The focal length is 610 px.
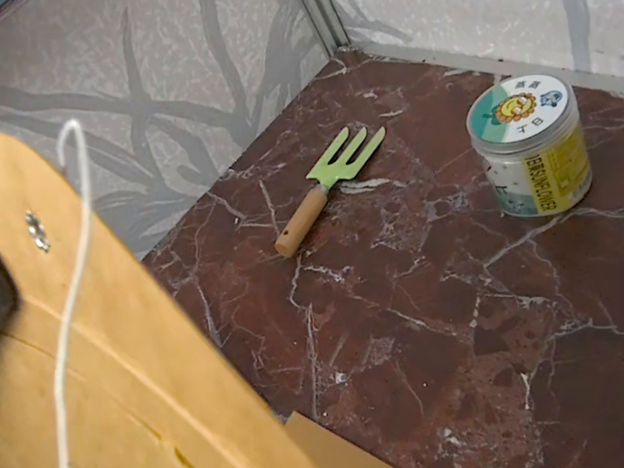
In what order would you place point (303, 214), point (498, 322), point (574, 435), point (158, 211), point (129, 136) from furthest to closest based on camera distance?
1. point (158, 211)
2. point (129, 136)
3. point (303, 214)
4. point (498, 322)
5. point (574, 435)

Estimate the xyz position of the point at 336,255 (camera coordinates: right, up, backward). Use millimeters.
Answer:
(23, -21, -631)

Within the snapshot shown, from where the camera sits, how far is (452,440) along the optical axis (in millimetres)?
454

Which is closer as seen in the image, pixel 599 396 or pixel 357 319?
pixel 599 396

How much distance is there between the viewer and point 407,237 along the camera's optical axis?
1.978 feet

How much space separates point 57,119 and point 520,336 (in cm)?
58.6

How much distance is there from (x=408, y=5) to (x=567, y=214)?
1.211 feet

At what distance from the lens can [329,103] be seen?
823 mm

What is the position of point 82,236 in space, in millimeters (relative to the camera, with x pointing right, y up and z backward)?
(-47, -1, -123)

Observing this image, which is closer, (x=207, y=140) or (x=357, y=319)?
(x=357, y=319)

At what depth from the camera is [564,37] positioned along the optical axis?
647mm

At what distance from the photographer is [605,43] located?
24.26 inches

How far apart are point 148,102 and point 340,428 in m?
0.502

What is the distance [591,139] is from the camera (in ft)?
1.879

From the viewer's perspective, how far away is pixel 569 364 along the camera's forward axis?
450mm

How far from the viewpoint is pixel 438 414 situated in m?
0.472

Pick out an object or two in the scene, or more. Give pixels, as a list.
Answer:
- thin white string [62, 348]

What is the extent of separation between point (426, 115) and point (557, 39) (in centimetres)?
15.1
